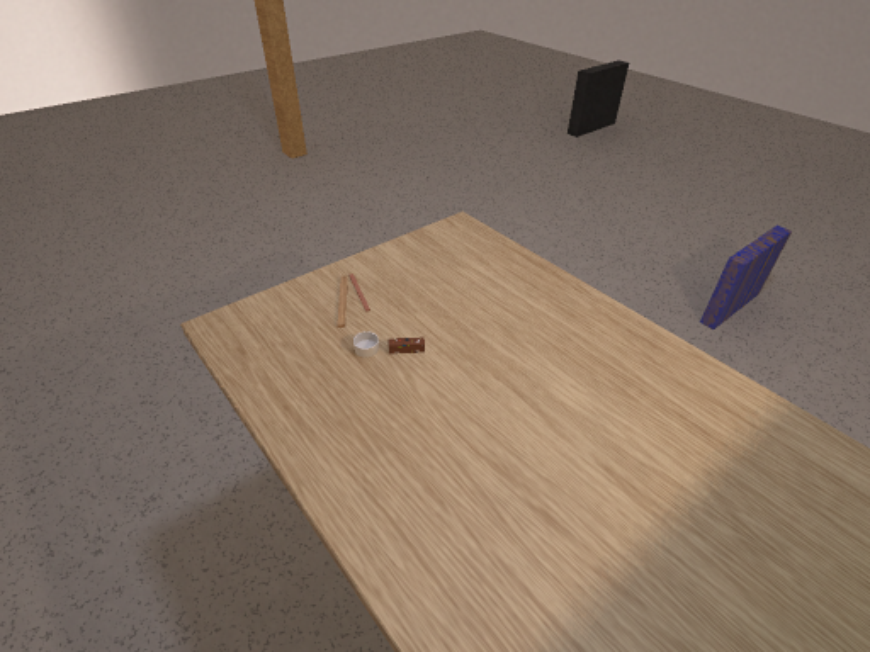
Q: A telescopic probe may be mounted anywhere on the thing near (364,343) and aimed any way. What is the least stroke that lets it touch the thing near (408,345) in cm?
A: 1.7
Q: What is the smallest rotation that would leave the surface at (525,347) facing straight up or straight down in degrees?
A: 0
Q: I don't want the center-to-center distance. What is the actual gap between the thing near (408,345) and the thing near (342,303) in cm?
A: 9.7
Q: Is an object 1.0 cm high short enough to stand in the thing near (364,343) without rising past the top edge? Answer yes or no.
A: Yes.
